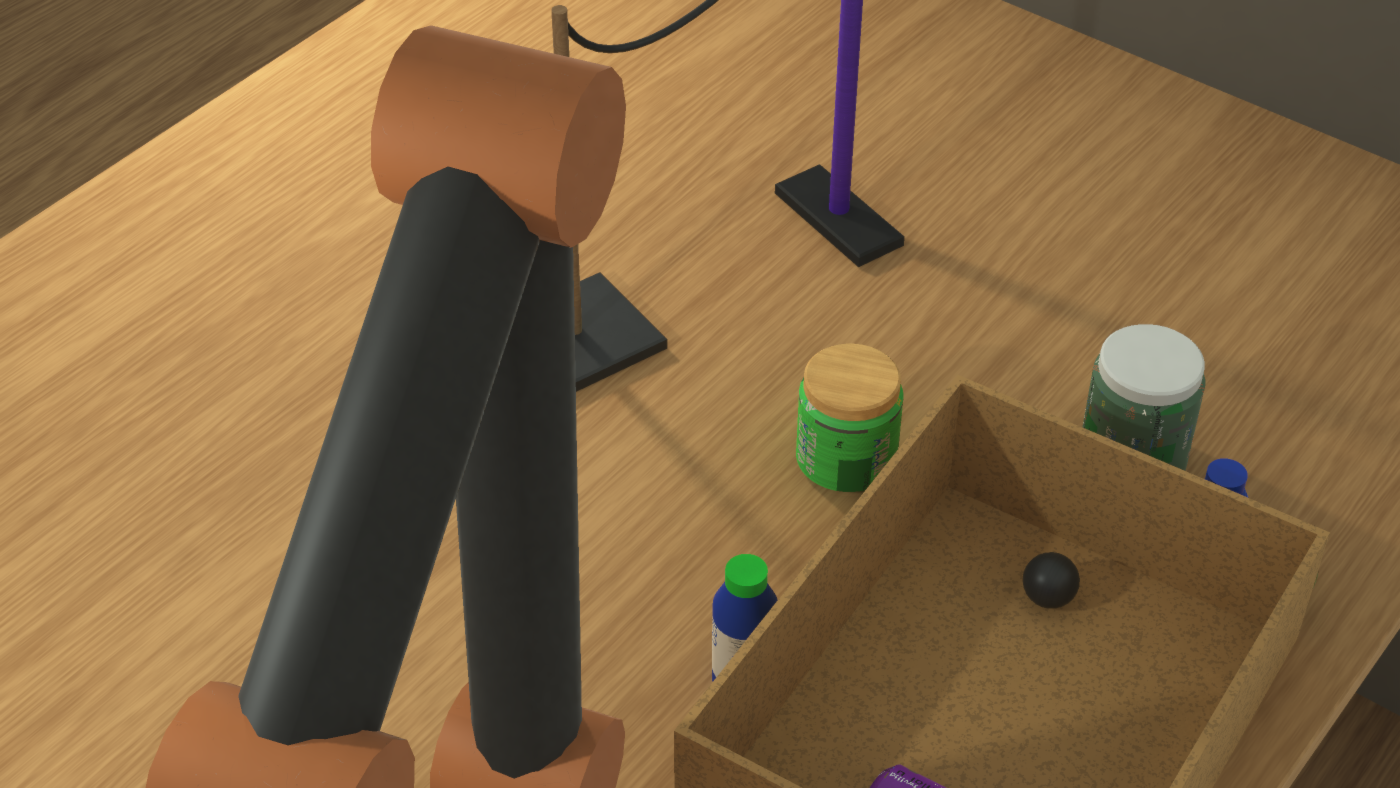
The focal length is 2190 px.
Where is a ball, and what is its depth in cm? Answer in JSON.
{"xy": [1051, 580], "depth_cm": 164.0}
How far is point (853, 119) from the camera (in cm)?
191.0
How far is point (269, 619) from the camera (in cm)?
101.2
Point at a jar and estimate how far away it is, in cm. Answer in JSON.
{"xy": [1147, 392], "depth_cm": 167.7}
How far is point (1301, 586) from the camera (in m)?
1.547
